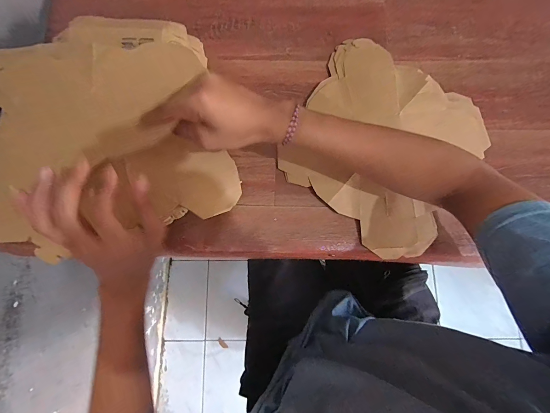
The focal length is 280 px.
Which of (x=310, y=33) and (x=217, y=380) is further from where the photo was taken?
(x=217, y=380)

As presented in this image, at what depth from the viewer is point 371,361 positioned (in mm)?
303

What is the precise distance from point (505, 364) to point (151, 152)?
413mm

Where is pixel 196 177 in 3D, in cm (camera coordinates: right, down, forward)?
(-10.5, -3.8, 37.9)

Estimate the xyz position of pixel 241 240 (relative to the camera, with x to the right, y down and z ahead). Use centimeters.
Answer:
(-5.0, 5.1, 42.4)

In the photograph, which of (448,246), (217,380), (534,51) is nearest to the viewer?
(448,246)

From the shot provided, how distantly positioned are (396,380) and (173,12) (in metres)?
0.647

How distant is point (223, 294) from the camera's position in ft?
3.691

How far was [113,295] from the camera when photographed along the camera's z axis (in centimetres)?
30.8

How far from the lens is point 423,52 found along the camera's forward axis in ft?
1.581

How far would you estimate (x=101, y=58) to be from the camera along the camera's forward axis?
15.52 inches

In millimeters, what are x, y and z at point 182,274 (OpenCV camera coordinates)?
(-369, 272, 1122)

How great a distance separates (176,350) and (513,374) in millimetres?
1143

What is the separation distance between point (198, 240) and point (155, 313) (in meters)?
0.805

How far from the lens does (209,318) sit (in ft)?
3.667

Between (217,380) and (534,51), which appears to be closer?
(534,51)

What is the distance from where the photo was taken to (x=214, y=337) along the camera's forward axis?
110.6 centimetres

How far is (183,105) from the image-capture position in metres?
0.271

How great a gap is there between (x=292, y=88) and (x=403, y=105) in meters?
0.180

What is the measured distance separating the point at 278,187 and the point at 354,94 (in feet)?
0.639

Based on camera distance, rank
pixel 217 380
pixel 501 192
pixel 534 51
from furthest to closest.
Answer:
1. pixel 217 380
2. pixel 534 51
3. pixel 501 192

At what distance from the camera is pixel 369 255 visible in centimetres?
41.5
